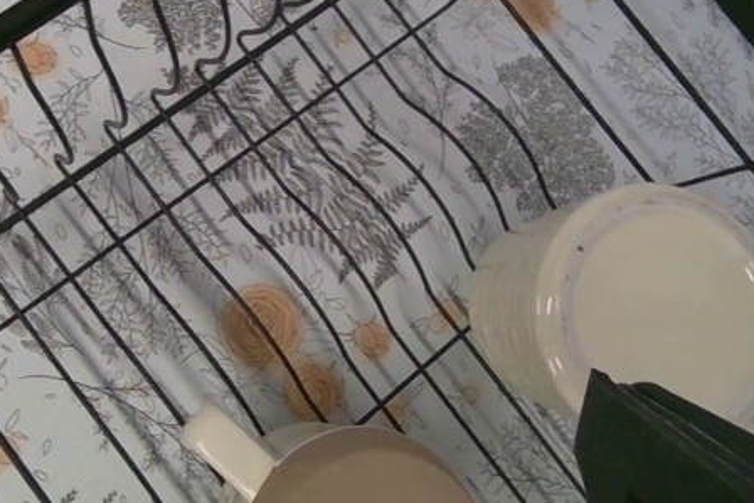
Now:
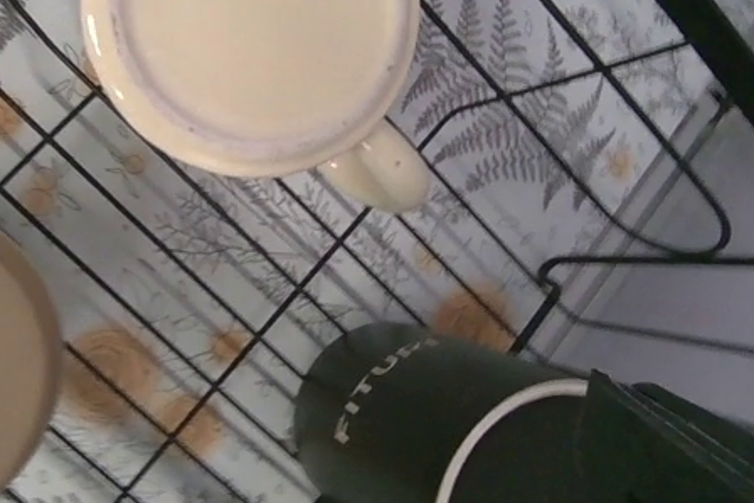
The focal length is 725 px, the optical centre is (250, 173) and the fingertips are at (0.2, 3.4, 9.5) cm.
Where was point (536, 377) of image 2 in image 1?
out of view
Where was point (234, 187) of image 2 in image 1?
[548, 424]
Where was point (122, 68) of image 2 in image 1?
[566, 352]
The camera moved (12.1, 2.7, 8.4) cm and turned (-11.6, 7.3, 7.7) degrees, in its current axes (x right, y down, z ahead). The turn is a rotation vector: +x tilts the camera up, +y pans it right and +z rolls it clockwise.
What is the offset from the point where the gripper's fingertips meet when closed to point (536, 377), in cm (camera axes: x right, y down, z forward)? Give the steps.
In image 1: out of view, so can't triangulate
Depth by eye ≈ 20.7 cm
Right of the camera = (x - centre x) · depth / focal length = (536 - 250) · 20.7 / 725 = 8.2 cm
Down from the camera = (y - centre y) · depth / focal length = (377 - 173) · 20.7 / 725 = 5.8 cm
Offset = (right, down, depth) - fingertips = (8.2, 5.8, 20.7) - (0.2, 3.4, 9.5) = (8.0, 2.4, 11.2) cm
Would the fingertips close on that exact spot? no
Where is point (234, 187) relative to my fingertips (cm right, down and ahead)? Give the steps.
In image 1: (548, 424)
Lens distortion: small
Without the rotation = (548, 424) rotated by (11.6, -7.3, -7.7) degrees = (454, 229)
Shift in x = 454 - 234 = 220 px
Pixels from centre = 454 - 250 = 204 px
Depth = (focal length · move right - pixels from centre · move ahead) / shift = (725 · 12.1 - 204 · 8.4) / 220 = (8772.5 - 1713.6) / 220 = 7058.9 / 220 = 32.1 cm
Right of the camera = (x - centre x) · depth / focal length = (234 - 250) · 32.1 / 725 = -0.7 cm
Down from the camera = (y - centre y) · depth / focal length = (187 - 173) · 32.1 / 725 = 0.6 cm
Offset = (right, down, depth) - fingertips = (-0.7, 0.6, 32.1) - (0.2, 3.4, 9.5) = (-0.9, -2.8, 22.6) cm
Would the fingertips close on that exact spot? no
